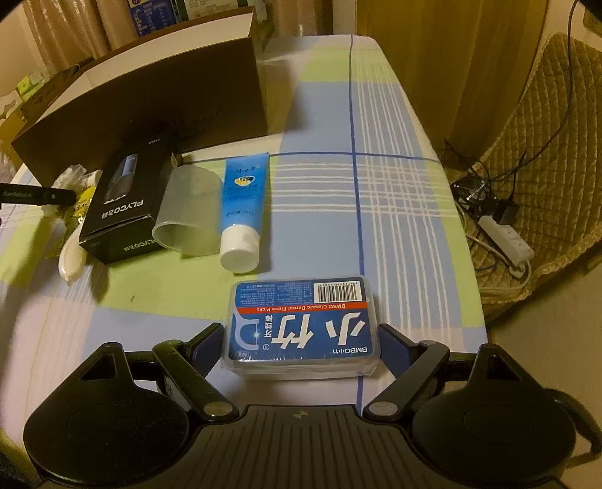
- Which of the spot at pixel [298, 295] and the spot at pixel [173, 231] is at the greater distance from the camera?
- It would be the spot at pixel [173, 231].
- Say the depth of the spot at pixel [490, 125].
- 63.9 cm or so.
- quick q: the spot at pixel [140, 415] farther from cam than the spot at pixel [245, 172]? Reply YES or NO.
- NO
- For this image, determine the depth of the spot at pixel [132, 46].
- Roughly 31.5 cm.
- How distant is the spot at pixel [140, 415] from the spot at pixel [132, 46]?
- 54.8 cm
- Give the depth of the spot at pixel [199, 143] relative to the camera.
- The depth is 28.1 cm.
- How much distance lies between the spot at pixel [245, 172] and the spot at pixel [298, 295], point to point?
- Just about 16.2 cm.
